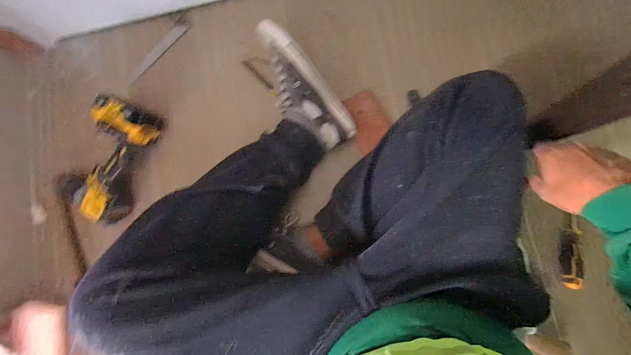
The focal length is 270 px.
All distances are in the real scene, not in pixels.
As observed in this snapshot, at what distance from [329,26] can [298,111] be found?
0.256 metres

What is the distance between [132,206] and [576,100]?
0.937 metres

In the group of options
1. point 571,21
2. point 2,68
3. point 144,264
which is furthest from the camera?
point 2,68

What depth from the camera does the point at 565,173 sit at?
1.121ft

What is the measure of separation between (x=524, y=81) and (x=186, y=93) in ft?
2.434

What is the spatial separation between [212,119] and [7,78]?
1.774 feet

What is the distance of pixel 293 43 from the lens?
0.522 meters

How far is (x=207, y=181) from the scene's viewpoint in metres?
0.464

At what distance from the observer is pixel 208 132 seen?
2.047 feet

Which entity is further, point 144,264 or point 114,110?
point 114,110

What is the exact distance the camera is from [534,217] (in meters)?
0.549

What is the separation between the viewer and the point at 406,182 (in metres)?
0.451

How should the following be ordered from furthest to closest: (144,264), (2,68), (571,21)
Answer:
(2,68)
(571,21)
(144,264)

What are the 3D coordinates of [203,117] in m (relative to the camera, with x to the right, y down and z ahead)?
(-0.253, -0.134, 0.621)

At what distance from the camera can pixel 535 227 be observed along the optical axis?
547 mm

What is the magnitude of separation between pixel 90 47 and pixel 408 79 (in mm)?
761

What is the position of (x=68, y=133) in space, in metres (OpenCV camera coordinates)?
(-0.614, -0.109, 0.685)

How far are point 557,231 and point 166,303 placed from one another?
0.696m

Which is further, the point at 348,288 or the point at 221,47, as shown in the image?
the point at 221,47

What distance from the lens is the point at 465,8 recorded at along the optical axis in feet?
1.954

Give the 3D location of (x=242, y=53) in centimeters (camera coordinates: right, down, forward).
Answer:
(-17.0, -28.7, 63.8)

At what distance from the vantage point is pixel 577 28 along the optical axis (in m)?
0.537

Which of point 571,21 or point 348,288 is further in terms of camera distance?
point 571,21
